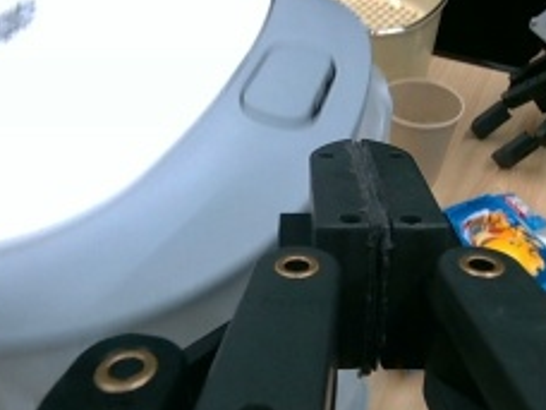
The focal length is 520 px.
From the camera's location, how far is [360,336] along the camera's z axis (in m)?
0.086

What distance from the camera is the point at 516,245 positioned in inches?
15.17

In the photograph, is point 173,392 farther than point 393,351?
No

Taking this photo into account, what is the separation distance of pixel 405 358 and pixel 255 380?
0.040 meters

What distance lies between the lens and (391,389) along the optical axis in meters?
0.338

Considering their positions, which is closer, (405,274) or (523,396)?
(523,396)

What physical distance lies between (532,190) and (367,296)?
44.1 centimetres

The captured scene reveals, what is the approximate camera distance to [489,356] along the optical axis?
0.192 ft

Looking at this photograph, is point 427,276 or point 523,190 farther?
point 523,190

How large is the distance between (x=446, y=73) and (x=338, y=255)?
1.958ft

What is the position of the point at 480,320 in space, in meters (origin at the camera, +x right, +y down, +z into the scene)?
(0.026, 0.015, 0.063)

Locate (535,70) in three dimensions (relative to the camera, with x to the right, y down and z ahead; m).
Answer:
(0.257, -0.132, 0.485)

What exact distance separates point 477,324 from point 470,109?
55.0cm

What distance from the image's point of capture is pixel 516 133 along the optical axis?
526 mm

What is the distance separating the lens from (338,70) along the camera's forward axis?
161 millimetres

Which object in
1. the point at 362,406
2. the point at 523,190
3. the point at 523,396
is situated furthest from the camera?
the point at 523,190

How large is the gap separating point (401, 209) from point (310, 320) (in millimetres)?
30

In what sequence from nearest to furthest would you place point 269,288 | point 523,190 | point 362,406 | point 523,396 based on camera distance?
1. point 523,396
2. point 269,288
3. point 362,406
4. point 523,190

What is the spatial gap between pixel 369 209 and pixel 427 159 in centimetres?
37.6

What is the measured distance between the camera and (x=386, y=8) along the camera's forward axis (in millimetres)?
517

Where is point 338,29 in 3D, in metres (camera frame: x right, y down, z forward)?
(0.023, -0.061, 0.178)

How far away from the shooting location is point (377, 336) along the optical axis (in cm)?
8.8

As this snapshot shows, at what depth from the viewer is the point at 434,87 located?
0.455 m
